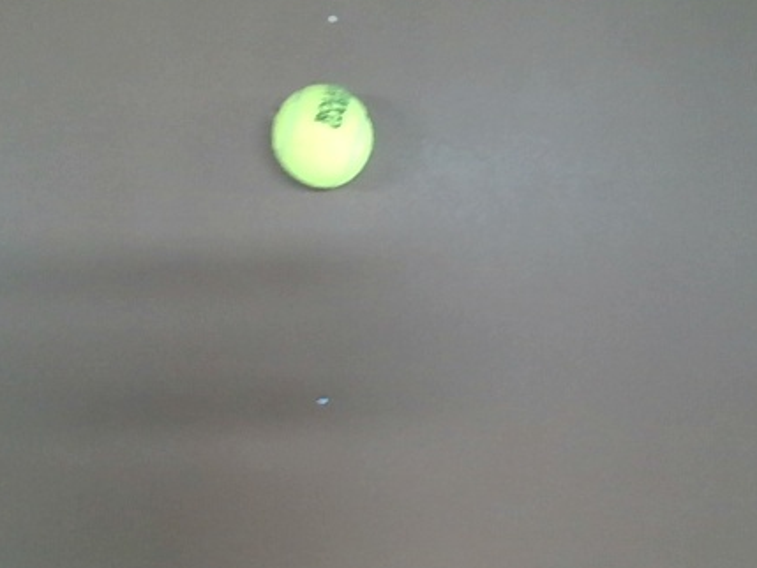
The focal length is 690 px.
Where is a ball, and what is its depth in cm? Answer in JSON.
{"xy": [320, 129], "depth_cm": 44.5}
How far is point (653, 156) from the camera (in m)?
0.51
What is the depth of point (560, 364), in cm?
54.5
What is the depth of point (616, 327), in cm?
54.0
